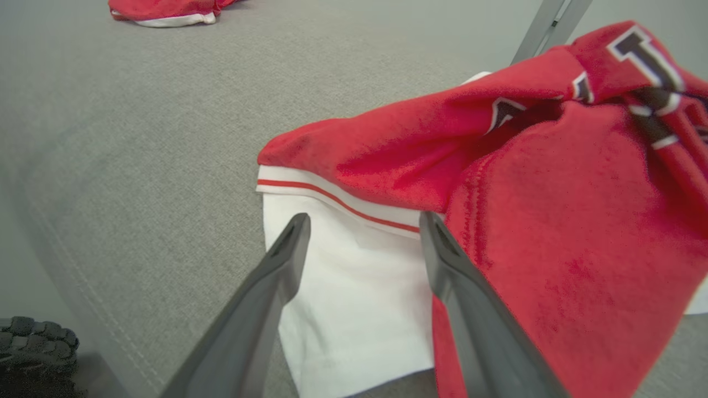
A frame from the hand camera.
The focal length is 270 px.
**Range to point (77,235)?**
About 16.7 centimetres

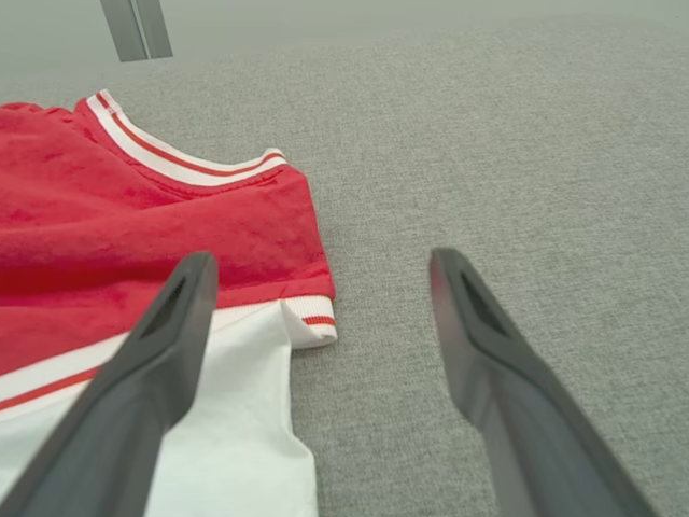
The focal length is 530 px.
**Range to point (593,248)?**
About 23.9 centimetres

